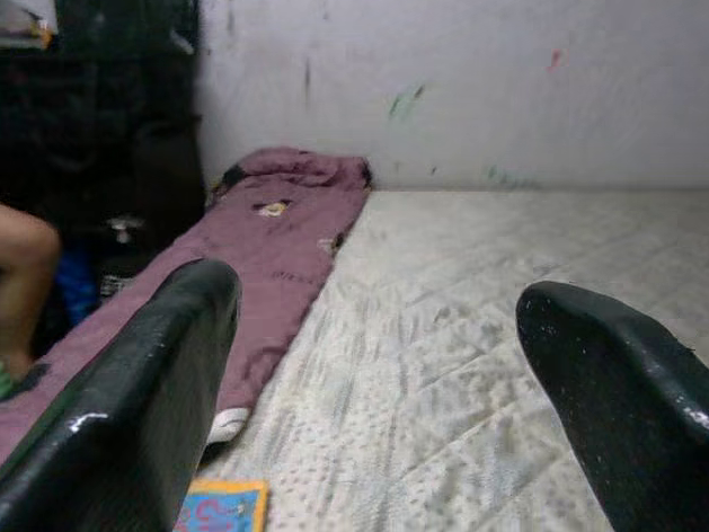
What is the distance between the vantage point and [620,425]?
70 millimetres

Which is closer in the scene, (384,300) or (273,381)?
(273,381)

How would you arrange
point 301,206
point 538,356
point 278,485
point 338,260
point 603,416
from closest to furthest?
1. point 603,416
2. point 538,356
3. point 278,485
4. point 338,260
5. point 301,206

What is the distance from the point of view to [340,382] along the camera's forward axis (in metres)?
0.69

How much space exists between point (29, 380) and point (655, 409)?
86.1 centimetres

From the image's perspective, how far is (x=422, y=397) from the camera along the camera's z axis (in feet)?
2.15

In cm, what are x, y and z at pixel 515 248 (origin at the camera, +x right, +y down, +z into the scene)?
(37.8, -4.1, 107.4)

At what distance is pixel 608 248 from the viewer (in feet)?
3.46

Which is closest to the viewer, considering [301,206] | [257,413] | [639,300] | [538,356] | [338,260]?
[538,356]

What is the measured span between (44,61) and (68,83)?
66 millimetres

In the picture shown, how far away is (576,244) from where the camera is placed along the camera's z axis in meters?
1.09

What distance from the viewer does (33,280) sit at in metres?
1.08

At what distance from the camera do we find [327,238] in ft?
3.63

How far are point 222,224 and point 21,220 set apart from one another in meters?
0.44

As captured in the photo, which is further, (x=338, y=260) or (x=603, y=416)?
(x=338, y=260)

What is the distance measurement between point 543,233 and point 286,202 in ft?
2.35

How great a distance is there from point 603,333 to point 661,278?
1.02 metres

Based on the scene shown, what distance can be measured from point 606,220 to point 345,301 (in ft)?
2.56

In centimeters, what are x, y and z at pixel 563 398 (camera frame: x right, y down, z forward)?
(3.9, 2.5, 8.6)

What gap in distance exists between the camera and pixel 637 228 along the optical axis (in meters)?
1.16

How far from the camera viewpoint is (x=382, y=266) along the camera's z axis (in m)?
1.02

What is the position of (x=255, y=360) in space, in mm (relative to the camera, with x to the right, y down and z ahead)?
(-153, 145, 705)
